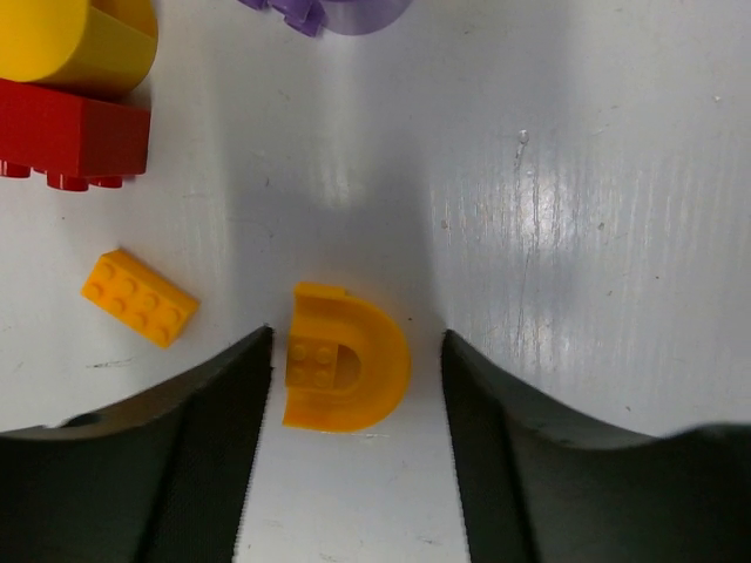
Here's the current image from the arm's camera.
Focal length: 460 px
If columns are counted from the image's right edge, is the red brick at <70, 134>'s column number minus the orange half-round lego at <349, 373>'s negative or positive? -> Positive.
If the red brick at <70, 134> were knocked directly away from the orange half-round lego at <349, 373>, would it slide toward the right or left edge of the picture? -> Left.
Which half, top or bottom, does the small orange brick at <139, 297> occupy after the frame is given a three-quarter turn anticlockwise? -> Top.
For someone looking through this camera's viewfinder, is the small orange brick at <139, 297> on their right or left? -> Left.
